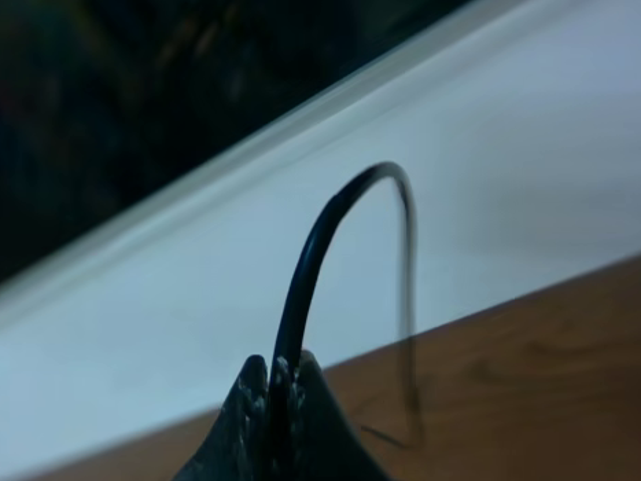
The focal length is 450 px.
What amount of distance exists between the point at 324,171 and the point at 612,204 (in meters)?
0.326

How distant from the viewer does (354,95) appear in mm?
416

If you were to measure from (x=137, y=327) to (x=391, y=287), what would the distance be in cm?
35.2

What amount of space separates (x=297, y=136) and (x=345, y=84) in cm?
6.6

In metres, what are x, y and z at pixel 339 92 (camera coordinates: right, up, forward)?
(0.017, 0.139, 0.423)

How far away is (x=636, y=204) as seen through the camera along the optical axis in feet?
1.741

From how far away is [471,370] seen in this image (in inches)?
23.73

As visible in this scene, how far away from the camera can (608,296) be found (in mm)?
584

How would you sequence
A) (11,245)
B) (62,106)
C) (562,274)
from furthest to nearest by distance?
(11,245), (62,106), (562,274)

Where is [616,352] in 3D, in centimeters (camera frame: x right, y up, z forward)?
(33.2, -12.6, 54.2)

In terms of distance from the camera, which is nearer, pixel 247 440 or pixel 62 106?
pixel 247 440

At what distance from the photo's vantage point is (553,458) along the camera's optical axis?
50.5 cm

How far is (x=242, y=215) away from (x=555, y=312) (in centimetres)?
41.8

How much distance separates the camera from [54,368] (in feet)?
2.149

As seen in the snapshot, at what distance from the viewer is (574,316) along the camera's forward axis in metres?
0.587

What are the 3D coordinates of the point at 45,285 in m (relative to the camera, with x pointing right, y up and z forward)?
(-0.347, -0.057, 0.526)

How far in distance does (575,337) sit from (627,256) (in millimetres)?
123

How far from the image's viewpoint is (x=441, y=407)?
589 mm

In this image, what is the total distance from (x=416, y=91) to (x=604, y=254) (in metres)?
0.351

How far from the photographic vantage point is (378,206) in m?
0.492

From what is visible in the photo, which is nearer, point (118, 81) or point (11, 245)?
point (118, 81)

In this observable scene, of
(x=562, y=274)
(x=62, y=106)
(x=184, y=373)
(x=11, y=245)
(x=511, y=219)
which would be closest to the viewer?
(x=511, y=219)

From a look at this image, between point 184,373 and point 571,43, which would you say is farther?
point 184,373
